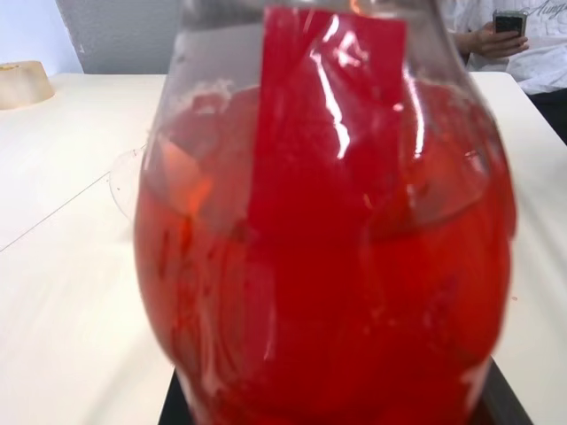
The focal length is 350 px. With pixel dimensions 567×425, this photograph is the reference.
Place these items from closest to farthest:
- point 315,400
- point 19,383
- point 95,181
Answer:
1. point 315,400
2. point 19,383
3. point 95,181

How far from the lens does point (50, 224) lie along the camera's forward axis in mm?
262

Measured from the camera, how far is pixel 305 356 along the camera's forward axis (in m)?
0.085

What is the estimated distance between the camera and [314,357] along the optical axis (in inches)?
3.32

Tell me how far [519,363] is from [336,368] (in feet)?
0.418

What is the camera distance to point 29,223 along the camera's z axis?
26.4 centimetres

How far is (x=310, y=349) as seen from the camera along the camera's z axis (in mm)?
87

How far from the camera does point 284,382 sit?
7.5 centimetres

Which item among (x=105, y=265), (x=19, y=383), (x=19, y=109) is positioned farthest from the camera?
(x=19, y=109)

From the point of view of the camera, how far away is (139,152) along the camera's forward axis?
1.165 ft

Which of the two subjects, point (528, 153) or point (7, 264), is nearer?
point (7, 264)

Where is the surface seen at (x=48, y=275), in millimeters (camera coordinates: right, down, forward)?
(-147, 39, 216)

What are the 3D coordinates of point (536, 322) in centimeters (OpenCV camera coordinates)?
(12.8, 5.5, 17.4)

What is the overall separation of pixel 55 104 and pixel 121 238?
1.302 ft

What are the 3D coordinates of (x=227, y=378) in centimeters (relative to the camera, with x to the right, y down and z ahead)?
(-1.2, 3.6, 7.6)

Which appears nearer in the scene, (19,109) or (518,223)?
(518,223)

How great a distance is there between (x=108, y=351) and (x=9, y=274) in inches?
4.14

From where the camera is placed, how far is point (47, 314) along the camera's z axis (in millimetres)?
190

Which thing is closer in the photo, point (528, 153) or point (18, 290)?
point (18, 290)

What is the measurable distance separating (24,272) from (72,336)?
0.247 feet

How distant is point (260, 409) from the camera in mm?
68

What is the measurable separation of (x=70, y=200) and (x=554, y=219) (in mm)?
369
